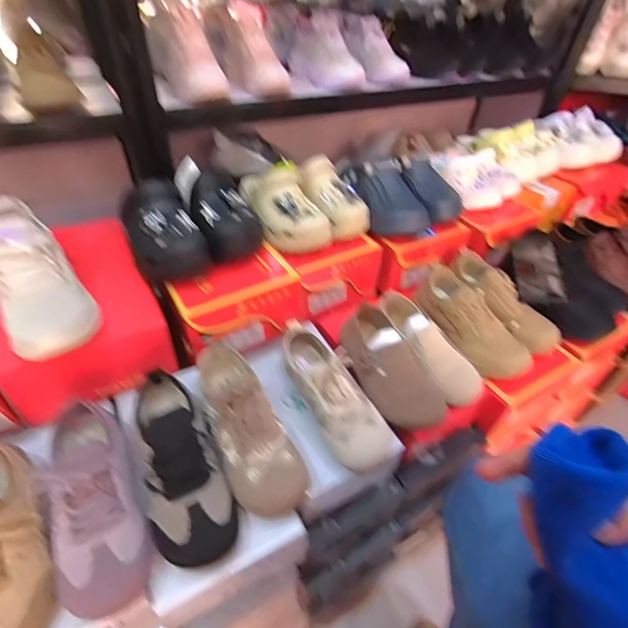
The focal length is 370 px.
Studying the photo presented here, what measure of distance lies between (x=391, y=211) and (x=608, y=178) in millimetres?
760

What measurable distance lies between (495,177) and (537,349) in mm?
401

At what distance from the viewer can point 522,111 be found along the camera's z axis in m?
1.170

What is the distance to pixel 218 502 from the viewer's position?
387 millimetres

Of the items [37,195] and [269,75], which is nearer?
[269,75]

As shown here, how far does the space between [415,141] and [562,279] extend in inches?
25.24

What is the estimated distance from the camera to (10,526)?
0.349 metres

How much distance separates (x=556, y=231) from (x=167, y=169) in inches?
32.17

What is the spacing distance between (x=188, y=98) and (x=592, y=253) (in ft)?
2.747

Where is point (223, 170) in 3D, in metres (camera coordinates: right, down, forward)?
(-0.206, -0.327, 0.845)

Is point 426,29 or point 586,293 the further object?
point 426,29

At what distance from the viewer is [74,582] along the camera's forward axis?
33.4 cm

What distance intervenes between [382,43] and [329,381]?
825 mm

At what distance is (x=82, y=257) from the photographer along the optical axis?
1.922ft

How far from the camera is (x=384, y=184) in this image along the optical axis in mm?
708

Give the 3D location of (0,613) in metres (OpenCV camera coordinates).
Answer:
(-0.265, 0.252, 0.313)

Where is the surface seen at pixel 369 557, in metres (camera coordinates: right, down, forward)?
(0.092, 0.404, 0.616)

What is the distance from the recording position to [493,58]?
112.6 cm

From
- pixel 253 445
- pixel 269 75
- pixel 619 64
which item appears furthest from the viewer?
pixel 619 64

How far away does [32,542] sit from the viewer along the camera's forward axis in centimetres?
35.5

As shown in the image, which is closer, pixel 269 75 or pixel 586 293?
pixel 586 293

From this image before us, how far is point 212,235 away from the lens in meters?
0.538

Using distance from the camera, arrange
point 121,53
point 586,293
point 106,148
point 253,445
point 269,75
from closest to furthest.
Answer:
point 253,445 < point 121,53 < point 586,293 < point 269,75 < point 106,148
